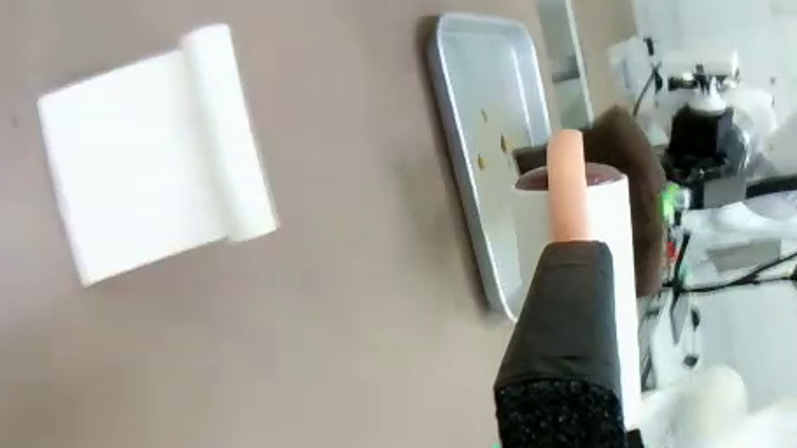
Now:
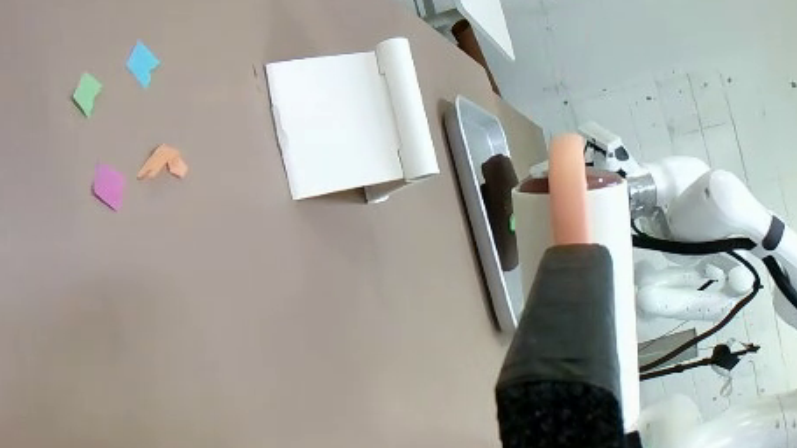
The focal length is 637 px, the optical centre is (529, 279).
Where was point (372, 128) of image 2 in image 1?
[179, 173]
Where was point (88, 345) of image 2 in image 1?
out of view
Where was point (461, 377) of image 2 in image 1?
[406, 401]
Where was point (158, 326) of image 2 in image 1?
out of view
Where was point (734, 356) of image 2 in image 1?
out of view
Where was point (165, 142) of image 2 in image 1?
out of view
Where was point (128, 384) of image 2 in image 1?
out of view
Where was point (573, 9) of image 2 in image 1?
out of view
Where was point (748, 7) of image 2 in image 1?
out of view
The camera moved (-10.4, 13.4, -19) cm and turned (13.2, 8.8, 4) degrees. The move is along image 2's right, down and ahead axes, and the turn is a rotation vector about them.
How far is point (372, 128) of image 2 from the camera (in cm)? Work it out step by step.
Same point in image 1: (179, 173)
Lens distortion: too large to triangulate
Depth by eye ≈ 44.9 cm
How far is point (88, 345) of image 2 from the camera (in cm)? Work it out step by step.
Same point in image 1: out of view, so can't triangulate
Depth by eye ≈ 22.3 cm
